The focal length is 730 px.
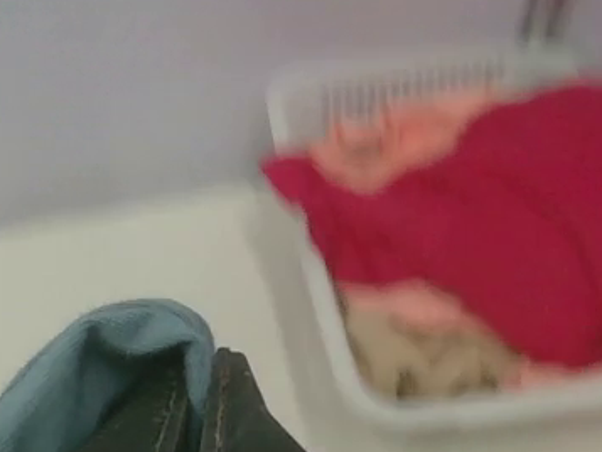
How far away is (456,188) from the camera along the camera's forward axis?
552mm

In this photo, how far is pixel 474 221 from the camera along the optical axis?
523 millimetres

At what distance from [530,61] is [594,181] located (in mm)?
188

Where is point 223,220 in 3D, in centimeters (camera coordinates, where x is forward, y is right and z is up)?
(69.1, -7.5, 0.5)

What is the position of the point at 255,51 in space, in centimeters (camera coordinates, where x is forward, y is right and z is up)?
(61.3, -4.0, 14.4)

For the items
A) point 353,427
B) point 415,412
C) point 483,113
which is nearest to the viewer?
point 415,412

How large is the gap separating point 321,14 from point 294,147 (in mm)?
109

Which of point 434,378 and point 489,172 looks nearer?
point 434,378

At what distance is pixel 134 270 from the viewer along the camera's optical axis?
0.642 metres

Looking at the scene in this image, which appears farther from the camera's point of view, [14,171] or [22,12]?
[14,171]

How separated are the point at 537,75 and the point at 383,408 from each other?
0.388 m

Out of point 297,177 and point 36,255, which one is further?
point 36,255

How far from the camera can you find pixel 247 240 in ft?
2.199

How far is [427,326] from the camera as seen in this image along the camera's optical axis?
488mm

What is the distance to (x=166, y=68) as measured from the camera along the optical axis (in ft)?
1.970

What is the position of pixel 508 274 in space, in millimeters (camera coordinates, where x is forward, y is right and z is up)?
(501, 137, -33)

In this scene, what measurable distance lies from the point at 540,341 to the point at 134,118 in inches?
14.58

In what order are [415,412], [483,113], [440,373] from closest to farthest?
[415,412] → [440,373] → [483,113]

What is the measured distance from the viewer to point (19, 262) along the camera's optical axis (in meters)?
0.652

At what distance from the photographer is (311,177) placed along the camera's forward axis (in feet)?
1.845

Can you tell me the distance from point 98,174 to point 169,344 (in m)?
0.551

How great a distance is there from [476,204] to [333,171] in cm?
12.0

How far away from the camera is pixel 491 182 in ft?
1.801
